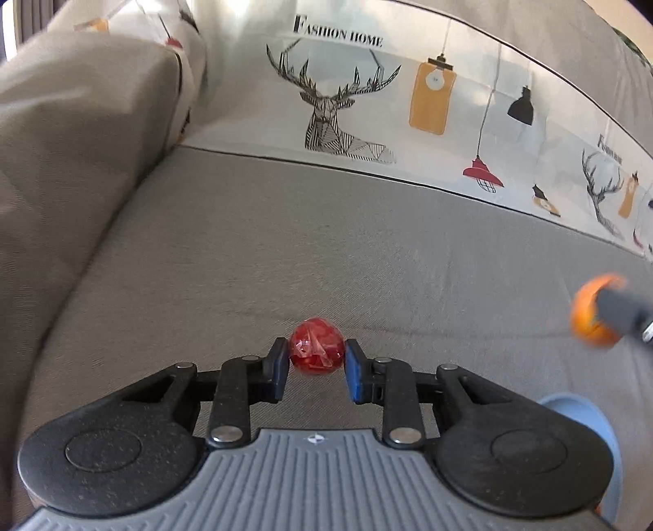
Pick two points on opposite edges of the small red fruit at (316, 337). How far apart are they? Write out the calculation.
Physical span ≈ 2.9 cm
Endpoints: (316, 317), (316, 374)
Span in the image = 374 − 317 = 57 px
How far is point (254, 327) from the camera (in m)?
0.209
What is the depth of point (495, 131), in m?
0.397
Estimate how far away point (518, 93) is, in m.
0.353
